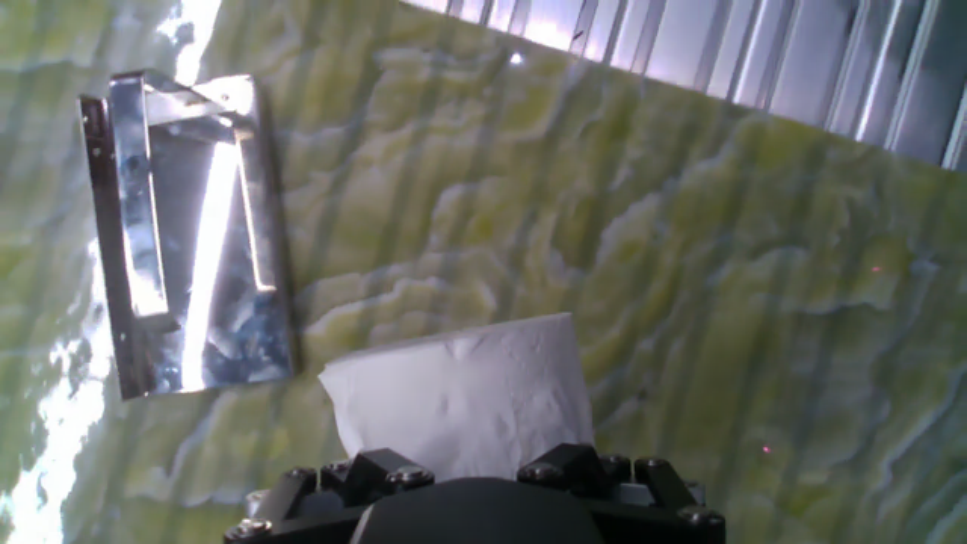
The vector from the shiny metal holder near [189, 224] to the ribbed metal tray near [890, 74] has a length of 442 mm.
